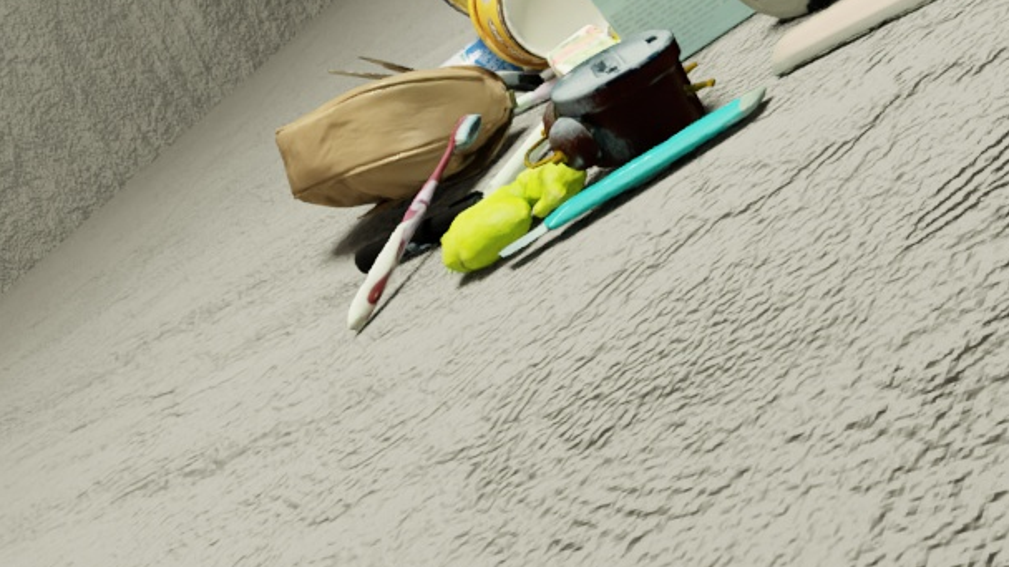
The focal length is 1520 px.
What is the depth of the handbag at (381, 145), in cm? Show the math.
Edge pixels: (284, 171), (514, 101)
Real size parallel to the image plane ≈ 18.9 cm
Size in the image = √((514 - 284)² + (171 - 101)²) = 240 px
Distance from the camera = focal length · real size / size in the image = 1520 · 18.9 / 240 = 119.7 cm
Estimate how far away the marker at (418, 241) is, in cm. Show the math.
Edge pixels: (354, 264), (482, 198)
Real size parallel to the image plane ≈ 10.0 cm
Size in the image = √((482 - 354)² + (264 - 198)²) = 144 px
Distance from the camera = focal length · real size / size in the image = 1520 · 10.0 / 144 = 105.6 cm
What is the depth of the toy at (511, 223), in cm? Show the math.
Edge pixels: (445, 266), (566, 164)
Real size parallel to the image plane ≈ 9.7 cm
Size in the image = √((566 - 445)² + (266 - 164)²) = 158 px
Distance from the camera = focal length · real size / size in the image = 1520 · 9.7 / 158 = 93.3 cm
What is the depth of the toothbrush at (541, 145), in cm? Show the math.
Edge pixels: (582, 27), (496, 191)
Real size parallel to the image plane ≈ 13.2 cm
Size in the image = √((582 - 496)² + (191 - 27)²) = 185 px
Distance from the camera = focal length · real size / size in the image = 1520 · 13.2 / 185 = 108.5 cm
